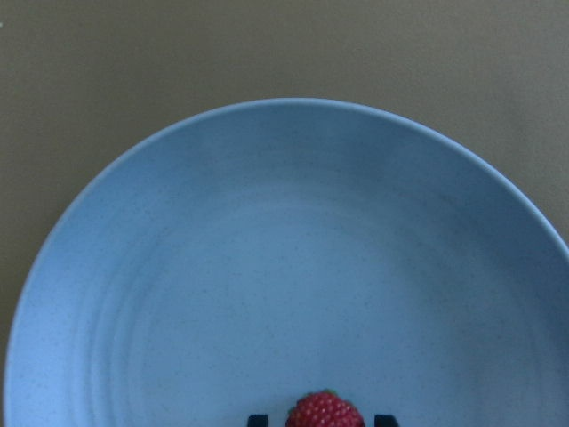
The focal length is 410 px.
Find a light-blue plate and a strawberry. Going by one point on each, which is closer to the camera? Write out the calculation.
Light-blue plate: pixel (277, 249), depth ~ 17.9 cm
Strawberry: pixel (318, 409), depth ~ 15.7 cm
Comparison: 15.7 < 17.9
Answer: strawberry
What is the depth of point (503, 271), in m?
0.157
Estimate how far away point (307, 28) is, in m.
0.184
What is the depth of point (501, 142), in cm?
16.8
